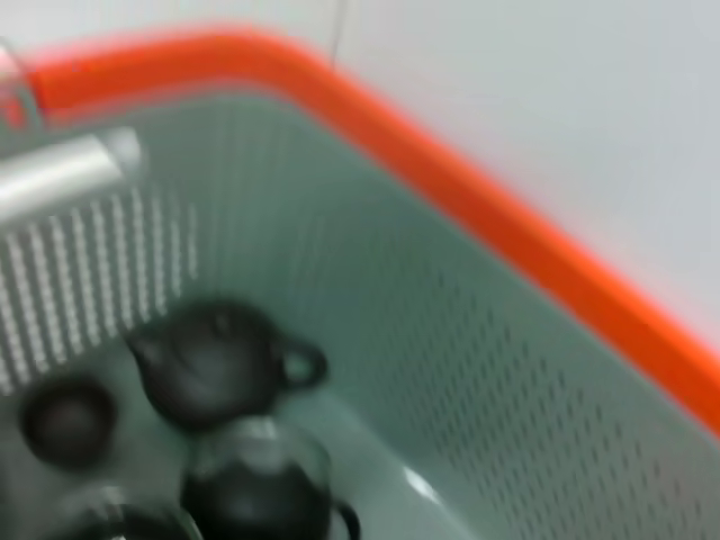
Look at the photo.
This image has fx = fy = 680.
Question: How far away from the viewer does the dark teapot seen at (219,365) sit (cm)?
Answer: 36.8 centimetres

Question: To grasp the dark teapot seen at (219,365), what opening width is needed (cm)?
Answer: 8.3 centimetres

